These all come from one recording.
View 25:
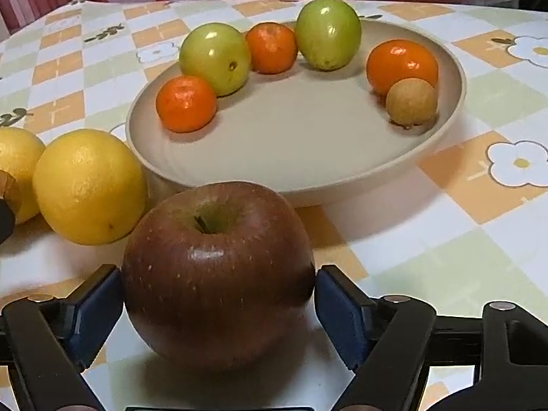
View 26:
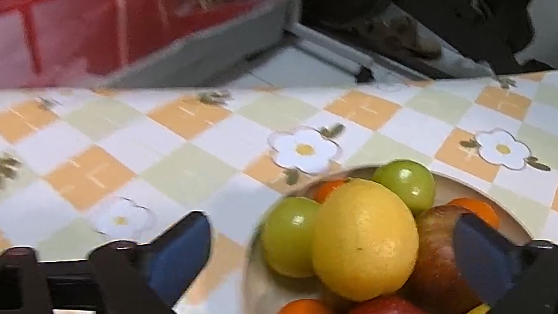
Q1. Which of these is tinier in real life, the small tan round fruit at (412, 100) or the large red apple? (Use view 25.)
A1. The small tan round fruit

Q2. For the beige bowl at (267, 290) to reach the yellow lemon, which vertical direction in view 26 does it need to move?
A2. Up

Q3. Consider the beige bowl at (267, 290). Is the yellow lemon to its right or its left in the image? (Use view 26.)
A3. Right

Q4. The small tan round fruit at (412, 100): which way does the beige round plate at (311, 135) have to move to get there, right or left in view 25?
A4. Right

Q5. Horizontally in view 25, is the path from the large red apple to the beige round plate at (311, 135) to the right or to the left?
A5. Right

